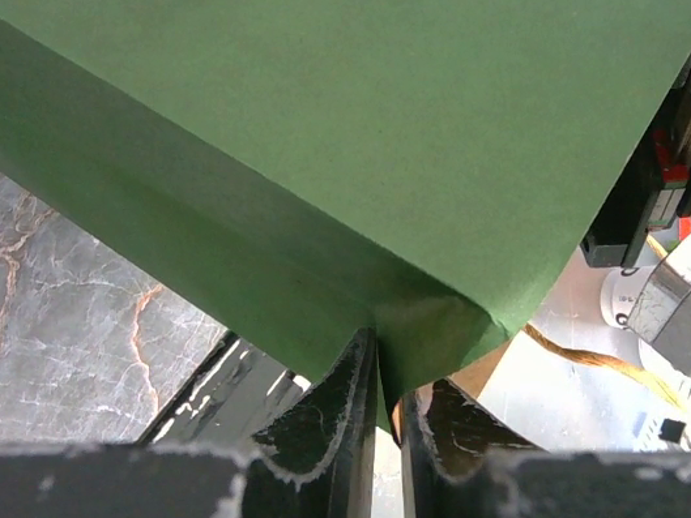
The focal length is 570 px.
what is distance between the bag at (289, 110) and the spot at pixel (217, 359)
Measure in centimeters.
24 centimeters
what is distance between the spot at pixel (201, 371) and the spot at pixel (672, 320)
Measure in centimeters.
26 centimeters
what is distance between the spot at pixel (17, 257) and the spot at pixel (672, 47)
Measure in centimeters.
28 centimeters
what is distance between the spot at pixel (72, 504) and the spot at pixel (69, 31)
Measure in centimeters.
13 centimeters
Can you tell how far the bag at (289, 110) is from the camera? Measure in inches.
5 inches
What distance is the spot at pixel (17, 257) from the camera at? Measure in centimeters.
28 centimeters
